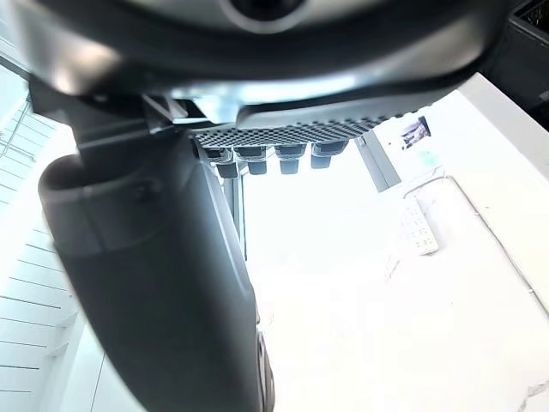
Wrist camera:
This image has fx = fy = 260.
camera to the surface at (483, 112) distance pls
(in inches) Answer in JSON. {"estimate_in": 15.8}
Give me the direct distance from the surface at (483, 112) to the surface at (41, 80). (in inches) Answer in JSON. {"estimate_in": 20.8}
Report the depth value at the surface at (180, 22). (in inches) Answer in JSON. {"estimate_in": 1.7}
What is the Euclidean distance between the surface at (180, 22) and the surface at (189, 114) (inches)? Answer in JSON. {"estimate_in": 0.8}
